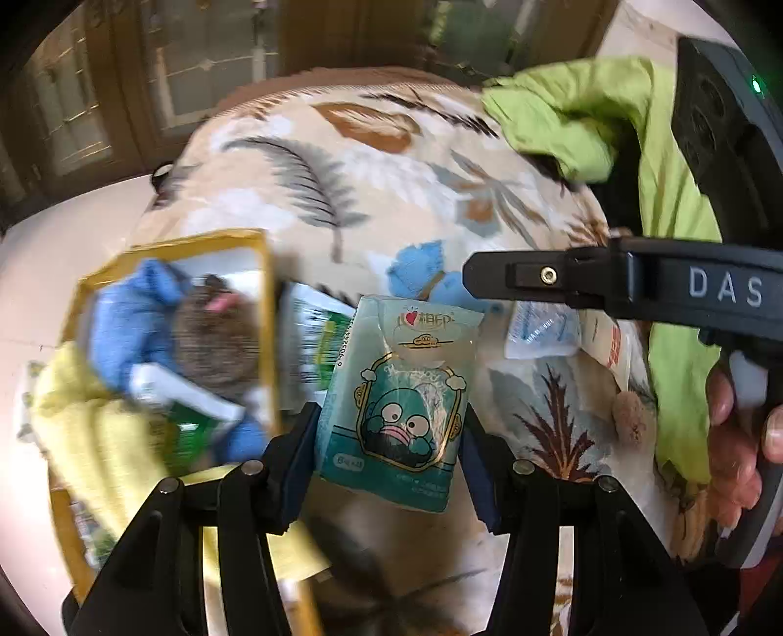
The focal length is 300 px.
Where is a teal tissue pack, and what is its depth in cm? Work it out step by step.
Position in the image: (390, 424)
Endpoints: (329, 387), (464, 413)
Apparent size = √((464 − 329)² + (413 − 387)²) = 137 px
Actual size ≈ 5.1 cm
Depth = focal length × actual size ÷ apparent size = 300 × 5.1 ÷ 137 = 11.2 cm
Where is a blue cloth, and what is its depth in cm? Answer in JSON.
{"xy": [134, 310], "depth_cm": 13.5}
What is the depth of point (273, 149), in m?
0.275
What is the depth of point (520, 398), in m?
0.208
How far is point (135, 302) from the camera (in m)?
0.140
